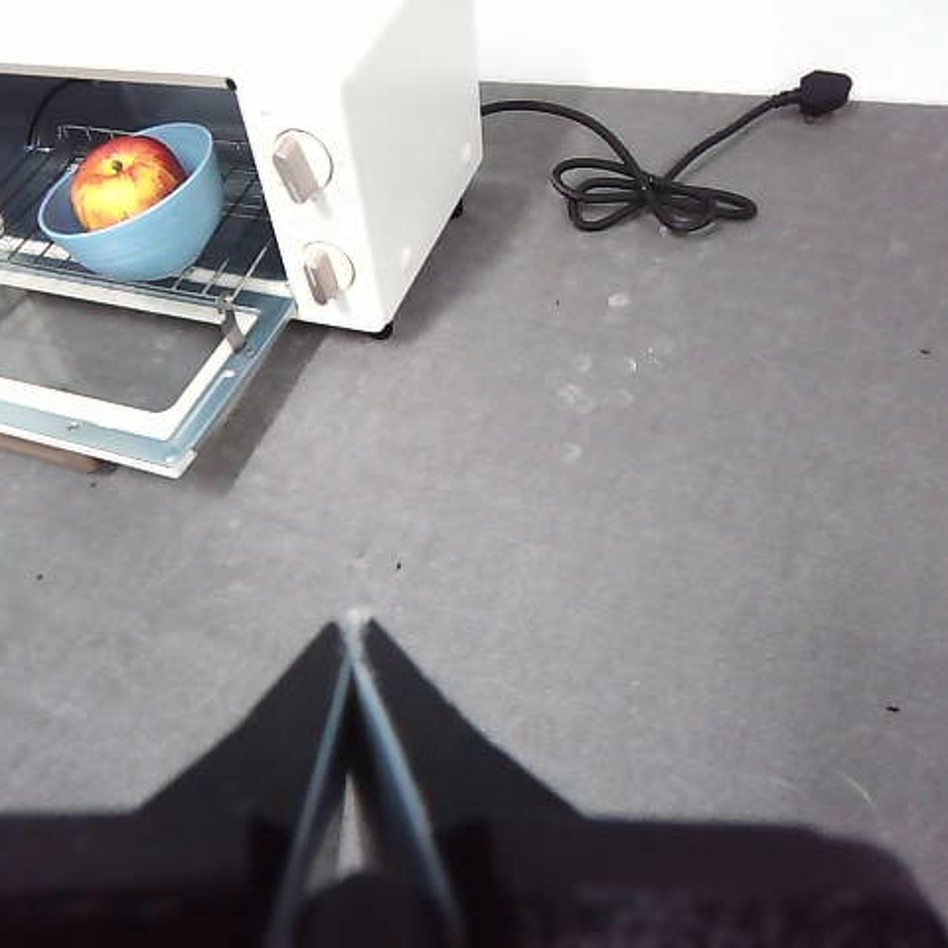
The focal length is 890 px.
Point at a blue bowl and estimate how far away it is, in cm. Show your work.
Position in the image: (153, 245)
Opposite edges: (70, 252), (218, 169)
Span in the image = sqrt((218 - 70)^2 + (252 - 169)^2) = 170 px
Physical span: about 10.2 cm
Depth = focal length * physical span / span in the image = 890 * 10.2 / 170 = 53.4 cm
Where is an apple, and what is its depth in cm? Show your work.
Position in the image: (131, 172)
Opposite edges: (72, 203), (173, 152)
Span in the image = sqrt((173 - 72)^2 + (203 - 152)^2) = 113 px
Physical span: about 6.8 cm
Depth = focal length * physical span / span in the image = 890 * 6.8 / 113 = 53.6 cm
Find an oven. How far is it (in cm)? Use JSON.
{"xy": [336, 109], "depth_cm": 46.9}
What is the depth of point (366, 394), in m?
0.596
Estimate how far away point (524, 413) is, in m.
0.564
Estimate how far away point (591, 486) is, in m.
0.520
